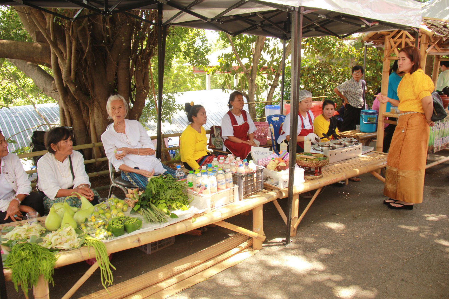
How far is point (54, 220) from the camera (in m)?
2.543
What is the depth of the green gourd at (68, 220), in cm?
253.7
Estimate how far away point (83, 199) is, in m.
2.801
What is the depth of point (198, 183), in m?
3.029
